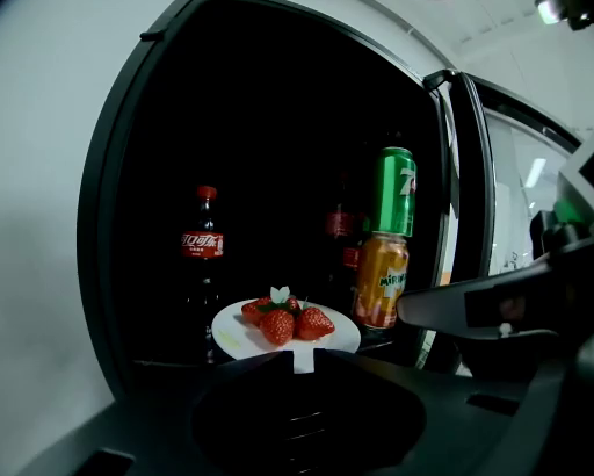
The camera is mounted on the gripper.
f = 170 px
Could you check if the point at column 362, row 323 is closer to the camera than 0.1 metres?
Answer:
nope
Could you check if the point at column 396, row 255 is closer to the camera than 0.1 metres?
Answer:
nope
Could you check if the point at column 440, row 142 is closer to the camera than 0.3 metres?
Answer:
yep
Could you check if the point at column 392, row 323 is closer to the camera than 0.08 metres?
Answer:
nope
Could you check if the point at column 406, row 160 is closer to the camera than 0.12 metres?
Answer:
nope
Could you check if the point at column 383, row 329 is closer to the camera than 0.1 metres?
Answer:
nope
